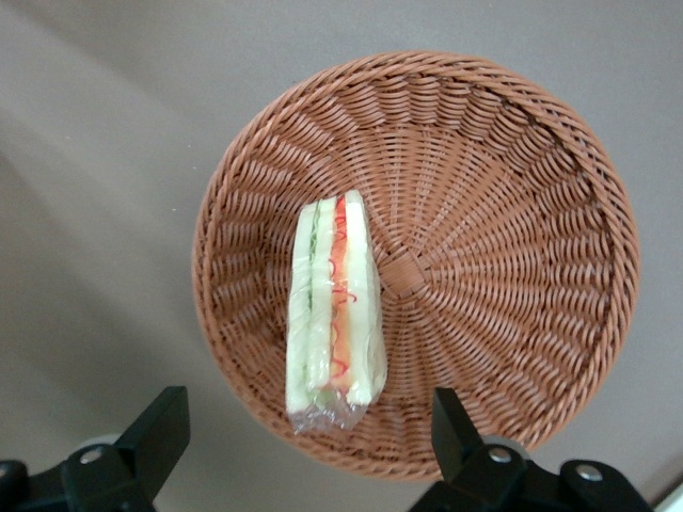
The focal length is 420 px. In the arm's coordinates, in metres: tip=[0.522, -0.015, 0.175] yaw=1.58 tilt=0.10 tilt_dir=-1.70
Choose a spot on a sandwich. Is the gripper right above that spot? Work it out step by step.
Sandwich: pixel (335, 310)
Spot straight below the gripper: (334, 336)
Gap right in the image ~ -0.001 m
Gap up in the image ~ 0.012 m
Image right, in the arm's axes = (cos(yaw), sin(yaw)) = (cos(1.58), sin(1.58)) = (-0.009, 1.000)
Image up, in the arm's axes = (-sin(yaw), cos(yaw)) = (-1.000, -0.009)
Move = gap right * image right + gap up * image up = -0.001 * (-0.009, 1.000) + 0.012 * (-1.000, -0.009) = (-0.012, -0.001) m
Target = tip + move = (0.522, -0.015) + (-0.012, -0.001) = (0.510, -0.016) m
Length of the move = sqrt((-0.012)**2 + (-0.001)**2) = 0.012 m
Lined up (within 0.02 m)? 0.012 < 0.02, so yes
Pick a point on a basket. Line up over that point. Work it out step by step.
Basket: pixel (502, 213)
Spot straight below the gripper: (334, 336)
Gap right in the image ~ 0.113 m
Gap up in the image ~ 0.064 m
Image right, in the arm's axes = (cos(yaw), sin(yaw)) = (cos(1.58), sin(1.58)) = (-0.009, 1.000)
Image up, in the arm's axes = (-sin(yaw), cos(yaw)) = (-1.000, -0.009)
Move = gap right * image right + gap up * image up = 0.113 * (-0.009, 1.000) + 0.064 * (-1.000, -0.009) = (-0.065, 0.112) m
Target = tip + move = (0.522, -0.015) + (-0.065, 0.112) = (0.457, 0.097) m
Length of the move = sqrt((-0.065)**2 + 0.112**2) = 0.129 m
Already lined up (within 0.02 m)? 0.129 >= 0.02, so no
